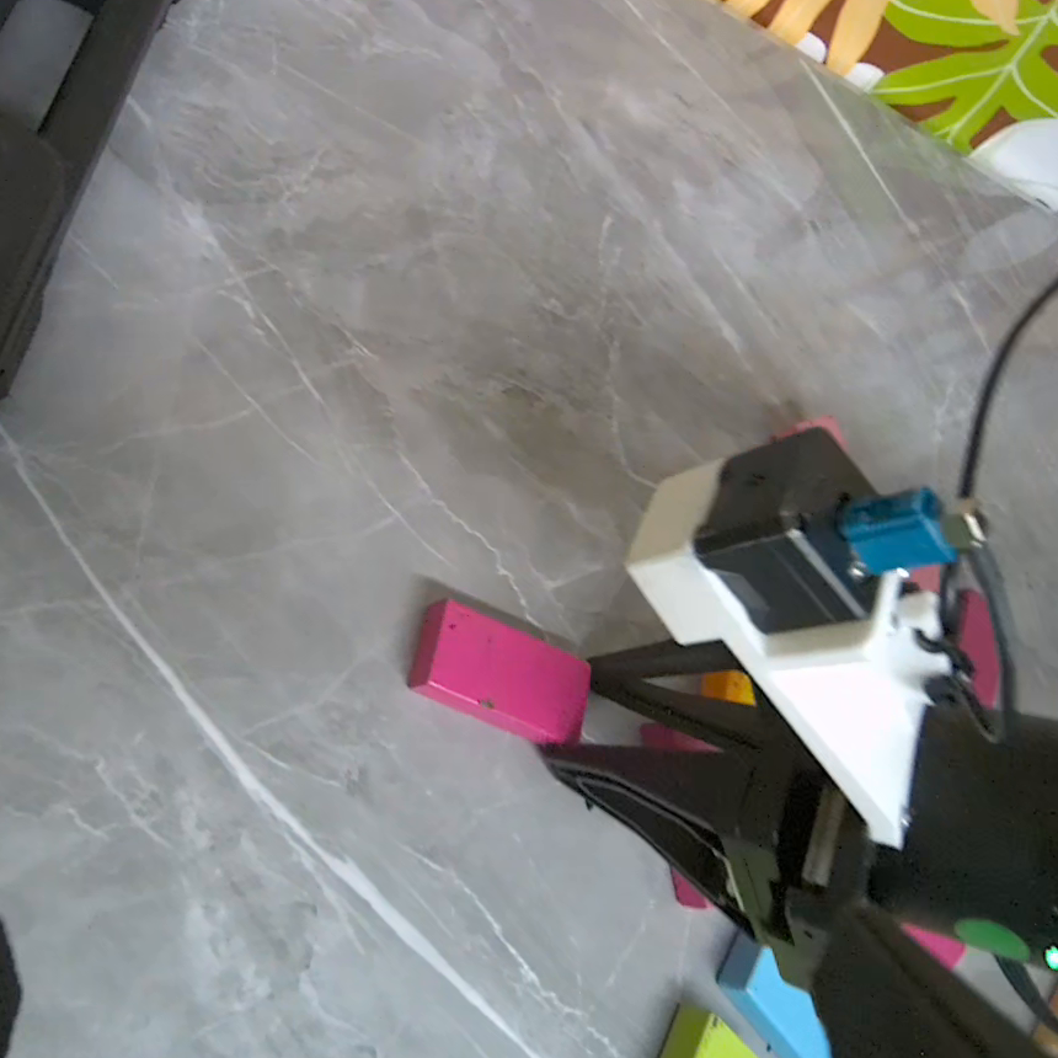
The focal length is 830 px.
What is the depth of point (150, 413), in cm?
25.9
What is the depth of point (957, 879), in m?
0.198
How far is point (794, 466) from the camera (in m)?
0.174
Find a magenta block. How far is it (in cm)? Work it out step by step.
Position in the image: (487, 669)
Endpoints: (418, 639), (584, 712)
Span in pixels = sqrt((584 - 418)^2 + (712 - 639)^2) = 181 px
True span ≈ 6.3 cm
Depth = focal length * true span / span in pixels = 830 * 6.3 / 181 = 28.9 cm
